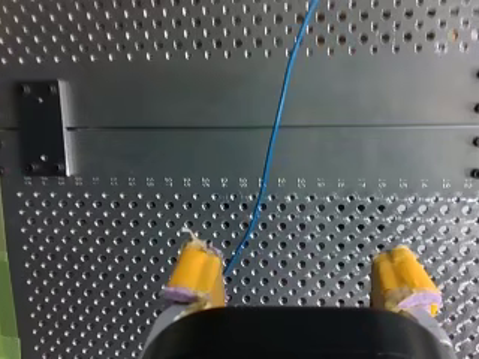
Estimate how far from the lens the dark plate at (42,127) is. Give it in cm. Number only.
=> 47.4
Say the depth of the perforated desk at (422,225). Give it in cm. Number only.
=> 44.3
